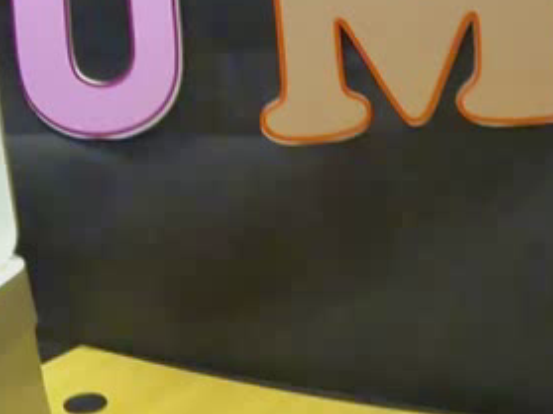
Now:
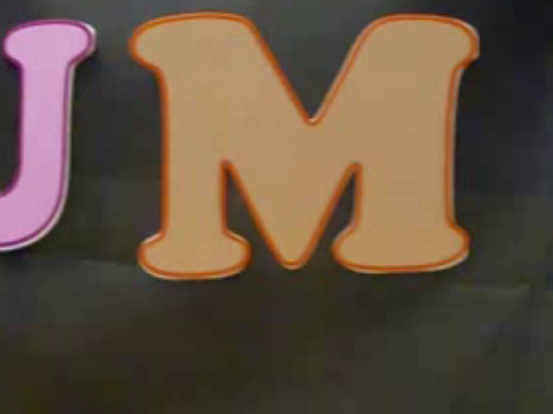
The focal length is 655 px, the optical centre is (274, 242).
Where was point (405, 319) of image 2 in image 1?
[533, 178]
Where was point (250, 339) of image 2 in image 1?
[377, 209]
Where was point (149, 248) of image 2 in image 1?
[270, 114]
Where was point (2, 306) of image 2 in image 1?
[126, 192]
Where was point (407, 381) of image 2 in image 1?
[542, 241]
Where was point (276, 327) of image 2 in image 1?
[402, 194]
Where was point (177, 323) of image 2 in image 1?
[302, 196]
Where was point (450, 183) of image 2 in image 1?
out of view
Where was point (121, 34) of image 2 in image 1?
out of view
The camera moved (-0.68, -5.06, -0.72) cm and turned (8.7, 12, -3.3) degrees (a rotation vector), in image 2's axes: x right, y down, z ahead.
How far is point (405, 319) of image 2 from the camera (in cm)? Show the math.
Same point in image 1: (533, 178)
Lens distortion: too large to triangulate
Depth ≈ 57.8 cm
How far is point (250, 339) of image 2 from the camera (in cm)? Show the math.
Same point in image 1: (377, 209)
Lens distortion: too large to triangulate
Depth ≈ 60.2 cm
